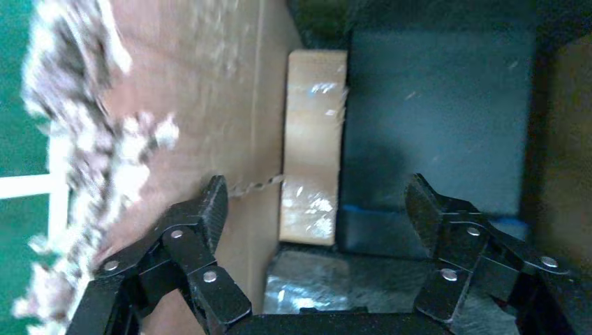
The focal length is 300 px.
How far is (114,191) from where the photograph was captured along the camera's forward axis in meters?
0.111

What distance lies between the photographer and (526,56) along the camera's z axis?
0.284 m

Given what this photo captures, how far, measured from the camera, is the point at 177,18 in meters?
0.138

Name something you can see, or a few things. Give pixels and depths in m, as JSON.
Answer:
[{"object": "cardboard box", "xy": [312, 146], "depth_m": 0.296}, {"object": "dark foam", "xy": [433, 118], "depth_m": 0.303}]

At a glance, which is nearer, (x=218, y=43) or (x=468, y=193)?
(x=218, y=43)

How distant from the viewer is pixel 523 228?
28.7 centimetres

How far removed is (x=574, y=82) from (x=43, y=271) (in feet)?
1.299

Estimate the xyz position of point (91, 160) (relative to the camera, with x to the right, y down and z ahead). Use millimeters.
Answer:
(-72, -4, 107)

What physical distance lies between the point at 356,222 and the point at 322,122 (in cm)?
11.3

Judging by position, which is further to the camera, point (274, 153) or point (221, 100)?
point (274, 153)

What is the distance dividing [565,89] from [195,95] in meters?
0.327

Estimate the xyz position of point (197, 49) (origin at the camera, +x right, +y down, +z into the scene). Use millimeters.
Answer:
(-51, -62, 155)

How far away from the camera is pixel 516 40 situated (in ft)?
0.929

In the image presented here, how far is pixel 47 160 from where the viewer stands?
0.097 m

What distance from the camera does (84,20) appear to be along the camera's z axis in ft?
0.317

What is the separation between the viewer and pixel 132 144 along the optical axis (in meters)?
0.117

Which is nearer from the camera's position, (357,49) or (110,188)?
(110,188)

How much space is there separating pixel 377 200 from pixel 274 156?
11.9 cm
